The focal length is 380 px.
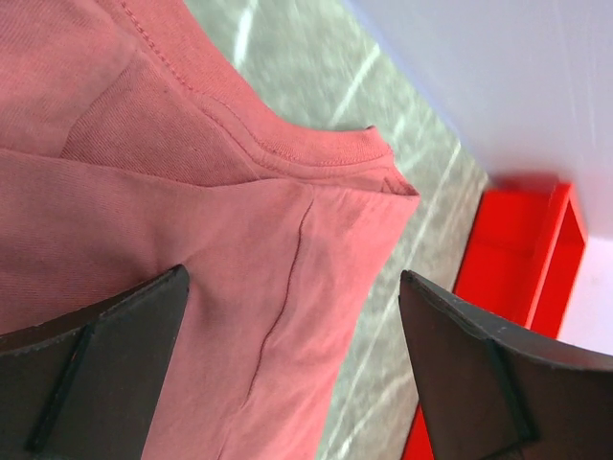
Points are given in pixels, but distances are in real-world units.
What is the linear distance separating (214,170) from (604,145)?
29.1 centimetres

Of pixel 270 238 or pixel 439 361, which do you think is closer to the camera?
pixel 439 361

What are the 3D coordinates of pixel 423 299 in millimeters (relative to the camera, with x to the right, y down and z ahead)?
(37, 21, 116)

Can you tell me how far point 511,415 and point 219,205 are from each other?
12.2 cm

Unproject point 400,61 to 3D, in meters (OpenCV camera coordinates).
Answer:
(0.059, -0.106, 0.231)

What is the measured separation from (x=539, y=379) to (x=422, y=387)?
64mm

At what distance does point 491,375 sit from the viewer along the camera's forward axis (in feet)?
0.243

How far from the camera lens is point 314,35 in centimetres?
17.8

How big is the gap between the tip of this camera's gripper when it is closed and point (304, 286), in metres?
0.056

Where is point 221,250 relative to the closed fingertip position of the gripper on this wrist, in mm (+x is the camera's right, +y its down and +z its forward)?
(-30, -10, 13)

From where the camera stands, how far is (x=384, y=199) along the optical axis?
0.771 ft

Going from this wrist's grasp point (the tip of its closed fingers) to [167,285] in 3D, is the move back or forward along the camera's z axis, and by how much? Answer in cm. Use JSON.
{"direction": "back", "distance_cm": 1.9}

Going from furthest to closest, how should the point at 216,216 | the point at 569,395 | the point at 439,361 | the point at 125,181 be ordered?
the point at 216,216
the point at 125,181
the point at 439,361
the point at 569,395

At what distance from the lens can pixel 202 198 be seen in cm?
14.8

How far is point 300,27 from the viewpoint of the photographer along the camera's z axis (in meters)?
0.170

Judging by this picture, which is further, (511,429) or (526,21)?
(526,21)

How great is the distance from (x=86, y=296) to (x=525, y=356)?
0.436ft

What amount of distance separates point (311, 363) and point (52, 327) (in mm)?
161

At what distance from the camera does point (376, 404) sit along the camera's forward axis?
0.320 metres

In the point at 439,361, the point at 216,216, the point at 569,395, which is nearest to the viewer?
the point at 569,395

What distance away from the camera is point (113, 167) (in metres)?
0.127

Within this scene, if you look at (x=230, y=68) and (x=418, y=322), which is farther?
(x=230, y=68)

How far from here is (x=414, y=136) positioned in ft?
0.874

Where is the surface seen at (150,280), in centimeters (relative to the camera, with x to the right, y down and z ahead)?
(-5.2, 1.6, 12.6)

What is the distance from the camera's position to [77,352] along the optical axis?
80 millimetres

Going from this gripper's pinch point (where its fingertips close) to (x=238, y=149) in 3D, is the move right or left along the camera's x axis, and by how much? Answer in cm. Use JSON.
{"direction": "left", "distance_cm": 2.2}

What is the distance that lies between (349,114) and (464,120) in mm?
131
